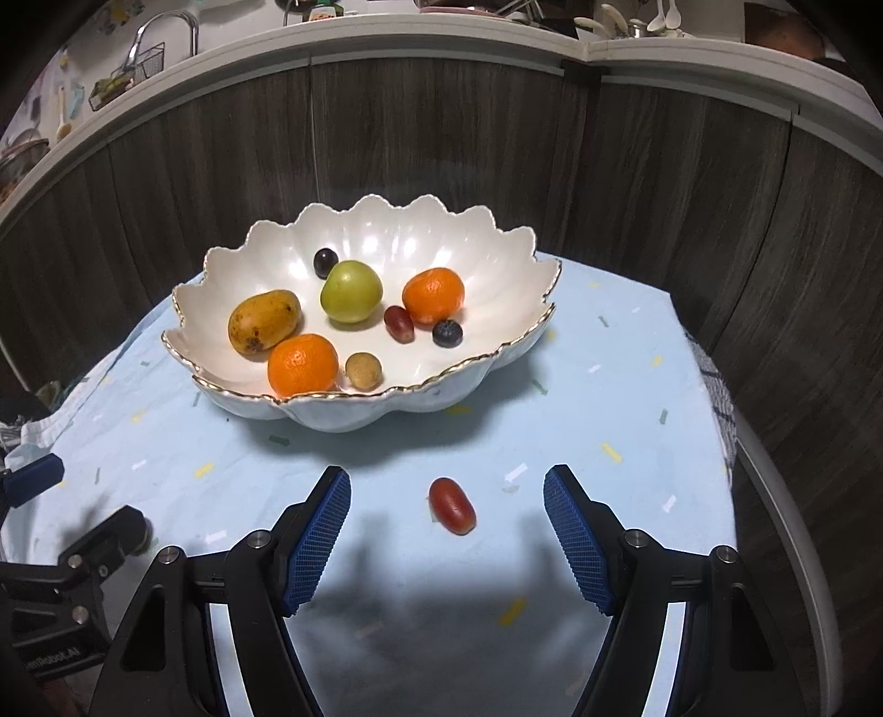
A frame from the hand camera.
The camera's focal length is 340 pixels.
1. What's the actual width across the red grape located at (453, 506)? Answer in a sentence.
It's about 1.9cm across.
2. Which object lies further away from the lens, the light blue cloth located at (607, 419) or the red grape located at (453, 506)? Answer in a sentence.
The light blue cloth is the farther one.
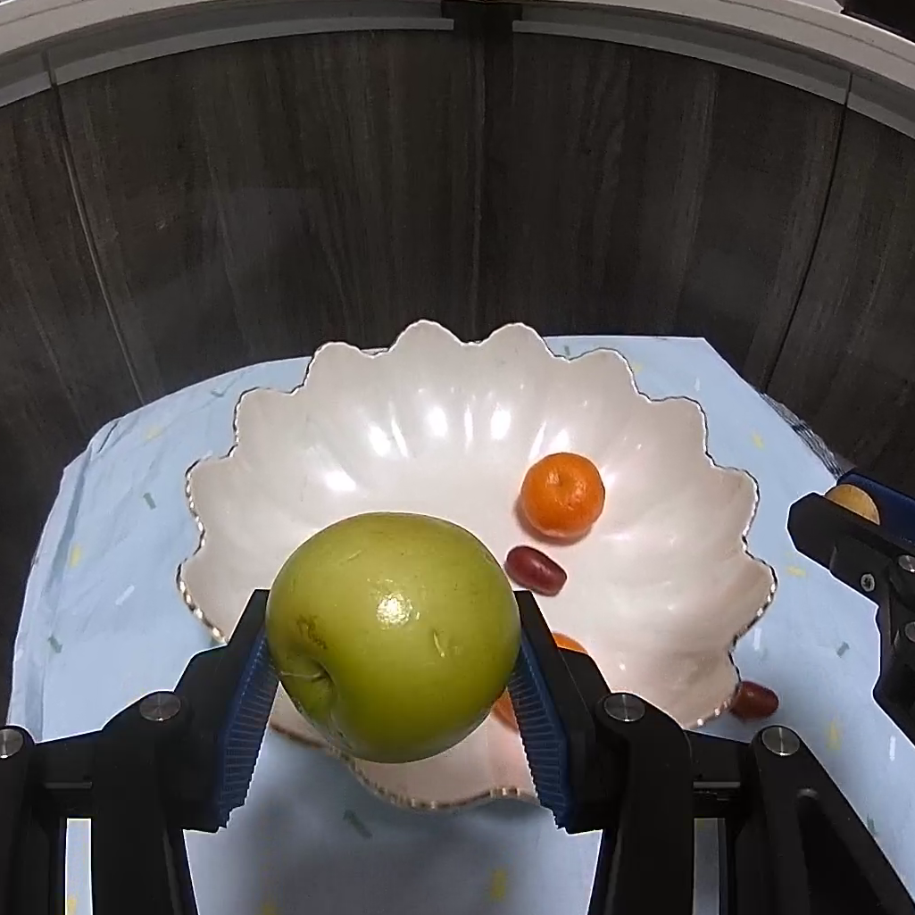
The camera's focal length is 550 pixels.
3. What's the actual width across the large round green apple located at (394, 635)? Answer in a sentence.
It's about 4.4cm across.
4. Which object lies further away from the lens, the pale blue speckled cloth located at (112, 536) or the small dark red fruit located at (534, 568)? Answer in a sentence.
The pale blue speckled cloth is the farther one.
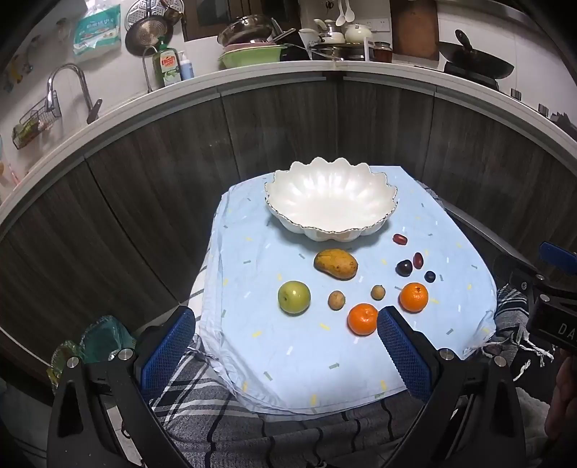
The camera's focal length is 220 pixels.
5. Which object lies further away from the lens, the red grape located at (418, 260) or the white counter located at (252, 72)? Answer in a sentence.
The white counter is the farther one.
